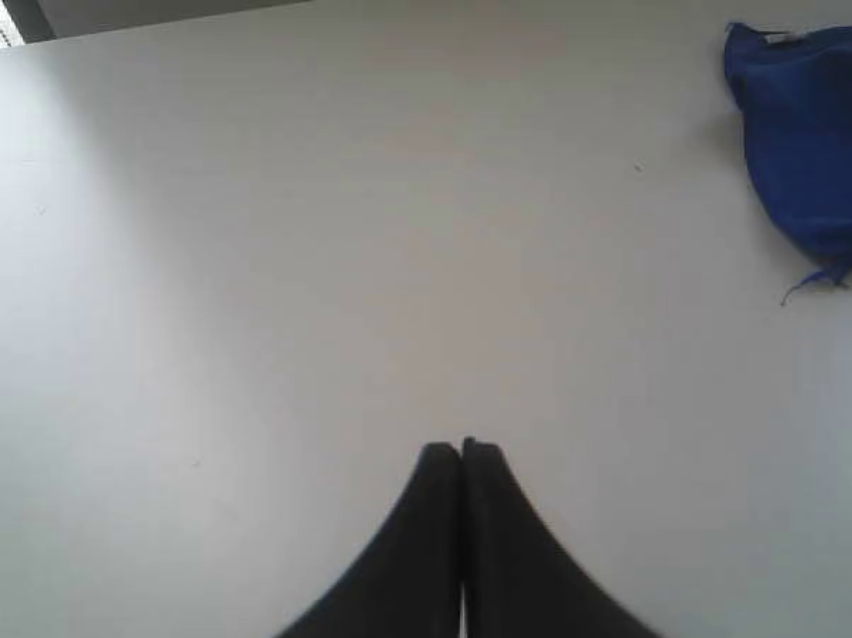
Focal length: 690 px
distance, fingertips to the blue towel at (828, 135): 333 mm
